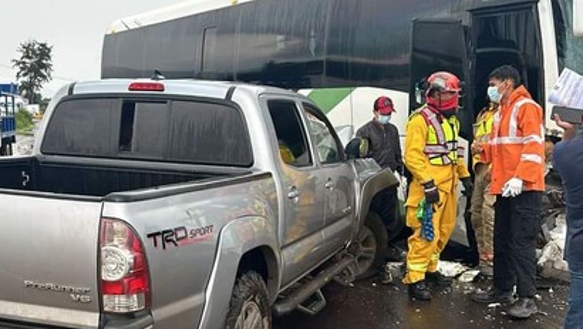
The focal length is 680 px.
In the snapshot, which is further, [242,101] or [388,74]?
[388,74]

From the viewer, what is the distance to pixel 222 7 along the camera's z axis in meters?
11.3

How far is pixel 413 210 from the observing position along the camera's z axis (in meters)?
6.43

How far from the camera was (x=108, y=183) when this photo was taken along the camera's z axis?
15.6 feet

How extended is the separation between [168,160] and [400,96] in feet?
13.4

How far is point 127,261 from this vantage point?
9.00 ft

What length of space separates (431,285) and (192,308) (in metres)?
4.25

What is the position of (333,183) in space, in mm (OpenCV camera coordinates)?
(325, 147, 5385)

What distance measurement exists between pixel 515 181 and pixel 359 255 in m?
1.93

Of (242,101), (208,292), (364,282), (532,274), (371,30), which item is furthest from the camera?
(371,30)

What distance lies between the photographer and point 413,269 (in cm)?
648

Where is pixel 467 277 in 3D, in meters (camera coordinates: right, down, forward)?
(1.77, 1.15, 7.05)

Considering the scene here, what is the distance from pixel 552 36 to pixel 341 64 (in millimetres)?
2941

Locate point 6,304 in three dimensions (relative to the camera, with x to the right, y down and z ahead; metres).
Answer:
(-1.25, 0.61, 2.86)

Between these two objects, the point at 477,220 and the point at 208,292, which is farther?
the point at 477,220

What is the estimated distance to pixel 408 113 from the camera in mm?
7965

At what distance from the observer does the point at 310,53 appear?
9461 mm

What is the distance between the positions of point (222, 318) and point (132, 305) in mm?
686

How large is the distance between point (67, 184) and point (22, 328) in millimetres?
2183

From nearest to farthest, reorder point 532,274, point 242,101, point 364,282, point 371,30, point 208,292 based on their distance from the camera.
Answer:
point 208,292 → point 242,101 → point 532,274 → point 364,282 → point 371,30

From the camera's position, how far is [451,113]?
6.47 metres

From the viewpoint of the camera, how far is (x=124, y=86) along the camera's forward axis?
4.74 meters
